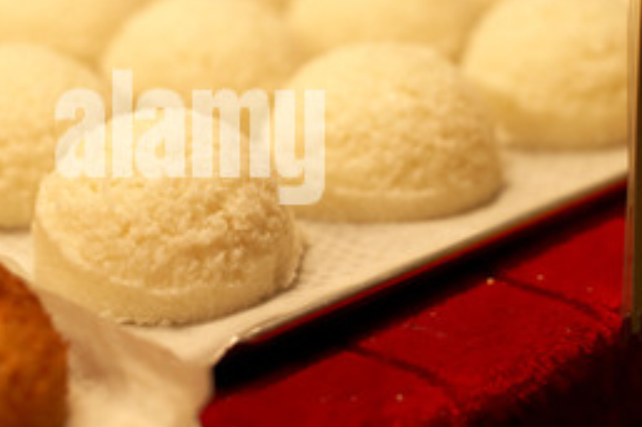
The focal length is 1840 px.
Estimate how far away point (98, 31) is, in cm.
67.3
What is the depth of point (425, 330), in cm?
49.0
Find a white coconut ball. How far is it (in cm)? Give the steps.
Location: (163, 230)
Edges: (36, 218), (301, 243)
Span in the image = √((301 − 36)² + (243 − 218)²) = 266 px
Physical span ≈ 7.2 cm
Depth = focal length × physical span ÷ span in the image = 1840 × 7.2 ÷ 266 = 49.8 cm
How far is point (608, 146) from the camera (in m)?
0.592
